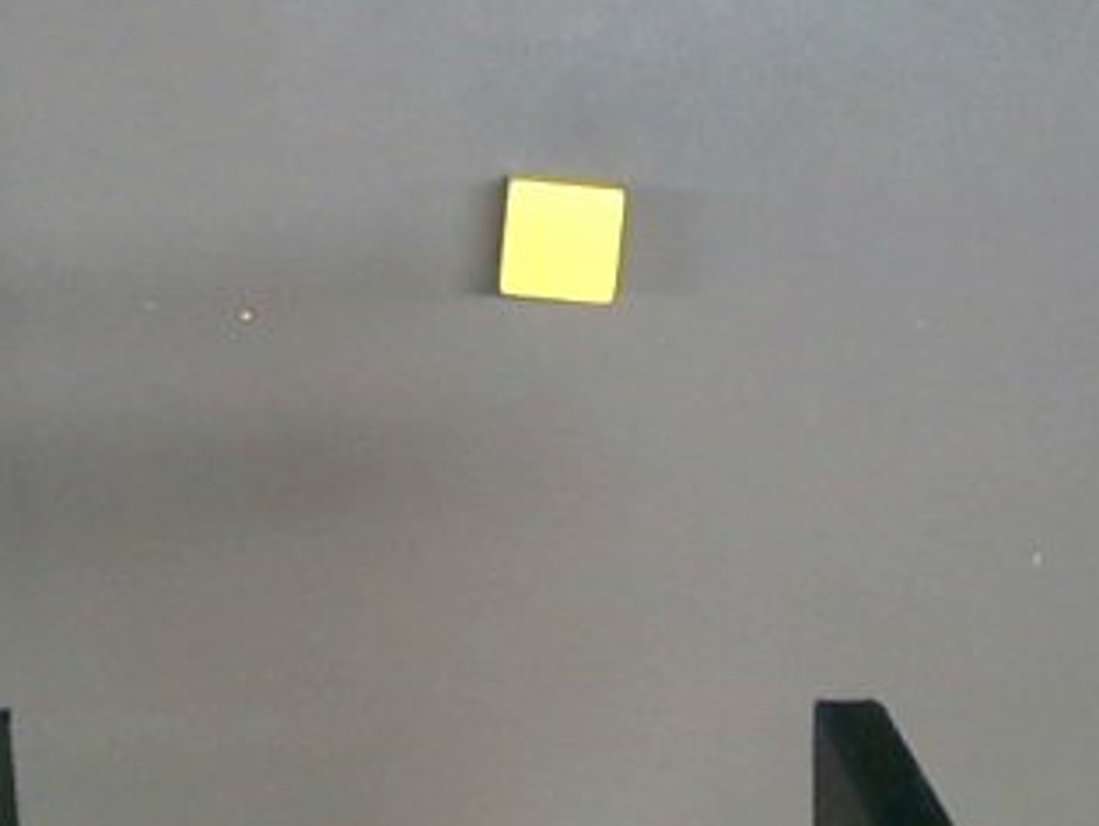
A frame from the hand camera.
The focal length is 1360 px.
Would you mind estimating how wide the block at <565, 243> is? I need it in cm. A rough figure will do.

5cm

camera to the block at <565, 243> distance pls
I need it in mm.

576mm

